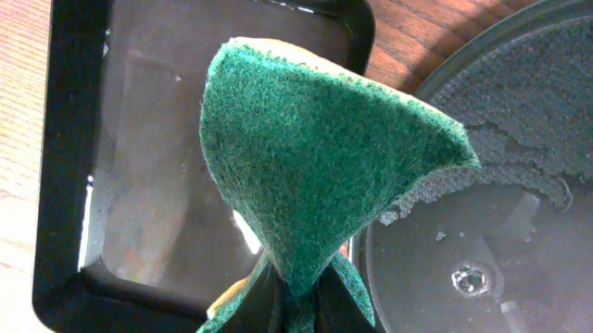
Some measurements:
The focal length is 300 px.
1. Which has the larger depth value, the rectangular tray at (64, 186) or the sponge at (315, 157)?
the rectangular tray
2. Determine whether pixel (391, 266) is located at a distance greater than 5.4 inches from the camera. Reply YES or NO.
YES
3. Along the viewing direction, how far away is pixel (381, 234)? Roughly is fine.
approx. 9 inches
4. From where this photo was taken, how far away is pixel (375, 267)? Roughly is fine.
approx. 9 inches
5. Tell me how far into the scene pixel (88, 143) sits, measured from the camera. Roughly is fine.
approx. 9 inches
